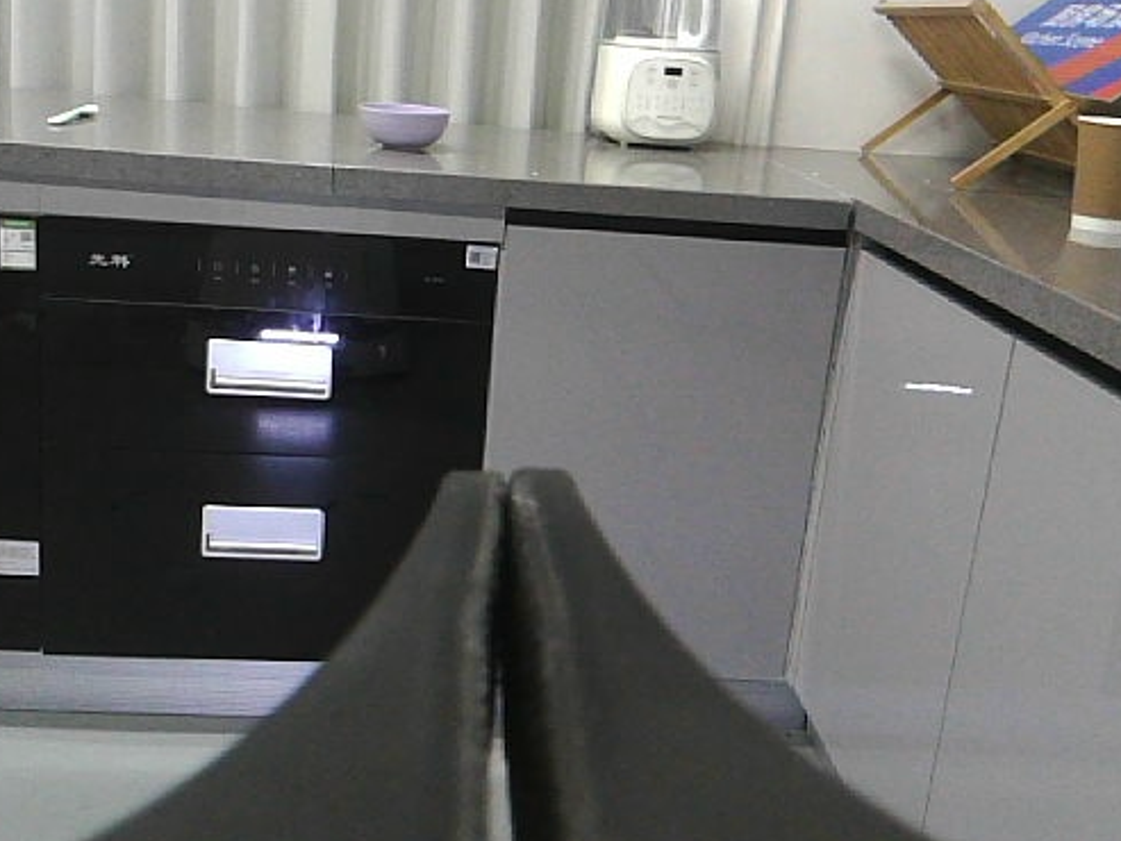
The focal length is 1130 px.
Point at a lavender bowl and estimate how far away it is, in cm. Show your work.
Position in the image: (403, 121)
Opposite edges: (367, 127), (446, 127)
Size in the image = 446 - 367 = 79 px
Real size ≈ 11.3 cm
Depth = focal length × real size / size in the image = 1130 × 11.3 / 79 = 161.6 cm
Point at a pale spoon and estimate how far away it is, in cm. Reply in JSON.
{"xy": [71, 114], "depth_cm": 166.9}
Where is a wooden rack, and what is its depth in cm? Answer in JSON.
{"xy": [978, 80], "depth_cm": 185.5}
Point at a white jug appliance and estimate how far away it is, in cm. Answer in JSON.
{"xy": [660, 35], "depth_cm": 192.7}
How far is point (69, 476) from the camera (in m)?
1.532
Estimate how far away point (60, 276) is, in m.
1.463
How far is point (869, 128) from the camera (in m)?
2.122
